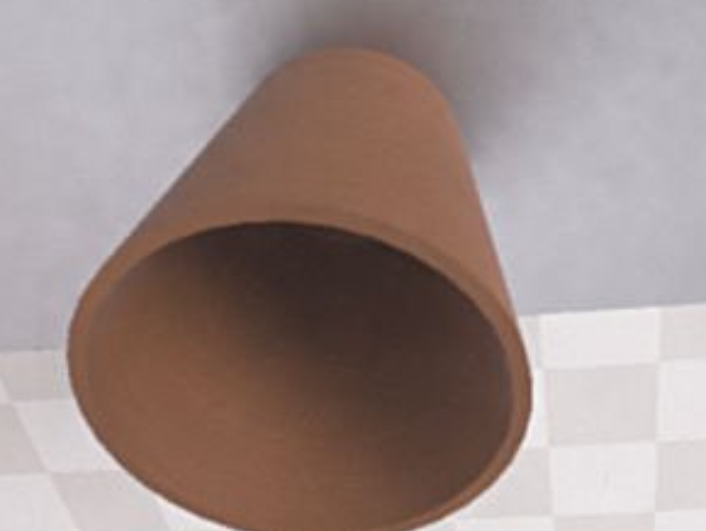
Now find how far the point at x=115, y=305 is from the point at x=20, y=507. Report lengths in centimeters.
17.8 cm.
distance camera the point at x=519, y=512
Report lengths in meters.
0.279 m.
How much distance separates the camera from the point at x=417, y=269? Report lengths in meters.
0.203 m.
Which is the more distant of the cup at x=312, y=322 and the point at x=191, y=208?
The cup at x=312, y=322.
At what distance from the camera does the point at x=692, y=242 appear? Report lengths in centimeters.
21.4 cm.
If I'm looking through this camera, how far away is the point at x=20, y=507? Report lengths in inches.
11.8 in.
